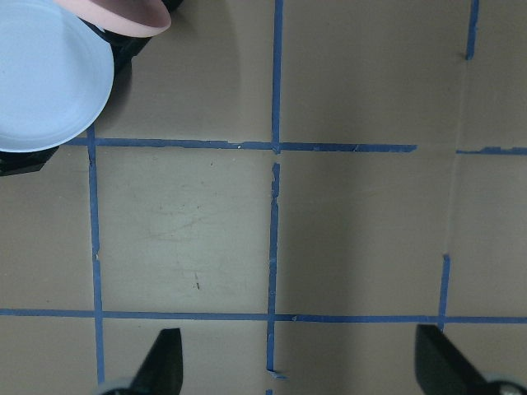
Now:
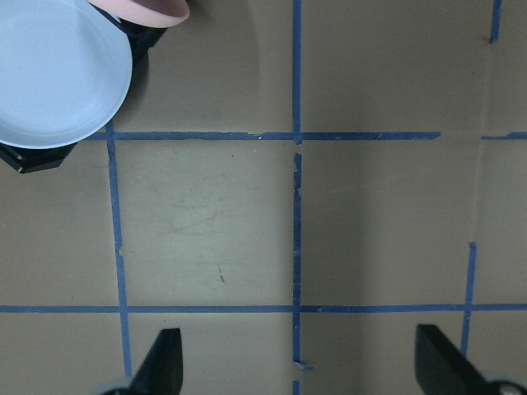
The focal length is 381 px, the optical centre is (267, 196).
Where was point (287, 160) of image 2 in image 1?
[266, 169]
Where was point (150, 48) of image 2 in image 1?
[133, 57]
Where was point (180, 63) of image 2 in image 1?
[162, 72]
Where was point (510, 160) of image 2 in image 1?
[483, 175]
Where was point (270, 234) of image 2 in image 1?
[247, 242]
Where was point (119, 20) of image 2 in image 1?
[103, 30]
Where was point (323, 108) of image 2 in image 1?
[301, 119]
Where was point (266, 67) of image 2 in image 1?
[246, 78]
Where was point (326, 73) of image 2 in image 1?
[304, 86]
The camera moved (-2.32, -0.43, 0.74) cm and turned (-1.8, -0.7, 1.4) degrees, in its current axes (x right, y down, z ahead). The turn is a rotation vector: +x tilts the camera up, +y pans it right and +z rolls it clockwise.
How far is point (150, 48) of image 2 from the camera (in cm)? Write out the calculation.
In image 1: (133, 57)
Lens distortion: small
With the camera's turn undone = (133, 57) rotated by (1.8, 0.7, -1.4) degrees = (133, 47)
Disparity in x = 133 - 150 = -17 px
Pixels from centre = 133 - 267 = -134 px
Depth = (focal length · move right - pixels from centre · move ahead) / disparity = (381 · (-2.32) - (-134) · 0.74) / (-17) = (-883.92 - (-99.16)) / (-17) = -784.76 / (-17) = 46.2 cm
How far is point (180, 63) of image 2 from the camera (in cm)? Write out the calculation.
In image 1: (162, 72)
Lens distortion: small
With the camera's turn undone = (162, 72) rotated by (1.8, 0.7, -1.4) degrees = (163, 62)
Disparity in x = 163 - 180 = -17 px
Pixels from centre = 163 - 267 = -104 px
Depth = (focal length · move right - pixels from centre · move ahead) / disparity = (381 · (-2.32) - (-104) · 0.74) / (-17) = (-883.92 - (-76.96)) / (-17) = -806.96 / (-17) = 47.5 cm
